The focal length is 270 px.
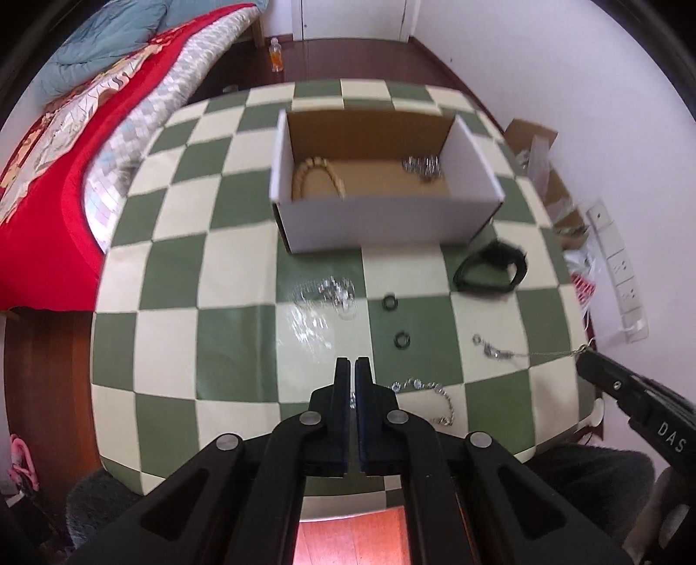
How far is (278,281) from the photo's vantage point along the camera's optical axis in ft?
0.732

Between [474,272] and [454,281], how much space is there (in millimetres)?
28

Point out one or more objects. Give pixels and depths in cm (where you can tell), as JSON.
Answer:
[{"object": "table", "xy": [173, 270], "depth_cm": 22.0}, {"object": "tangled silver necklace", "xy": [330, 291]}, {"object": "beaded bracelet", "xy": [317, 173]}, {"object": "white cardboard box", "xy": [383, 221], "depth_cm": 20.2}, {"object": "red cover", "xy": [52, 183]}, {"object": "black watch", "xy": [491, 271], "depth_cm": 23.9}]

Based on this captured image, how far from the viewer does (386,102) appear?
32.5 cm

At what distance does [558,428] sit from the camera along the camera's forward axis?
7.38 inches

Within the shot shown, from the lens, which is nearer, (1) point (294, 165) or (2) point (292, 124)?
(2) point (292, 124)

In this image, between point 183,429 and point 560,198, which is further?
point 560,198

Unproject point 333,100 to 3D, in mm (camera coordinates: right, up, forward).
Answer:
(-24, 289, 319)

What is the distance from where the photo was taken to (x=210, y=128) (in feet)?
0.958

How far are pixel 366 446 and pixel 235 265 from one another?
0.203 metres

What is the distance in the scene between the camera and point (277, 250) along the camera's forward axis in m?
0.232

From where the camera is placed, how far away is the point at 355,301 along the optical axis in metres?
0.221

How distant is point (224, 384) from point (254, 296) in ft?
0.259

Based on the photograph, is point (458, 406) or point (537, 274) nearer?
point (458, 406)

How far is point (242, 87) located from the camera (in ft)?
3.415

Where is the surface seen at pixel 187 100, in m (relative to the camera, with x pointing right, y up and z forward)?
(-0.393, 0.472, 0.423)

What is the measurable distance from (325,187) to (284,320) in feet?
0.463

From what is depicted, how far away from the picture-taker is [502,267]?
241mm
